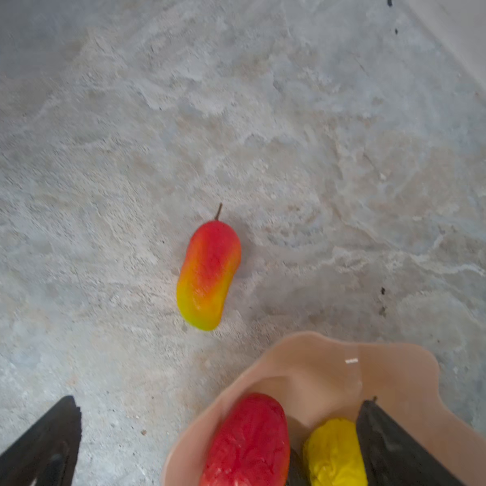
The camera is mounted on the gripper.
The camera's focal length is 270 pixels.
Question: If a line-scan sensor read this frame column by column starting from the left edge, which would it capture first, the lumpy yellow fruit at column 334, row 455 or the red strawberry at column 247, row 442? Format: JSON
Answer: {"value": "the red strawberry"}

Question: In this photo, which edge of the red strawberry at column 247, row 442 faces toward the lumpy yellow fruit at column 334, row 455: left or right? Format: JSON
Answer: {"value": "right"}

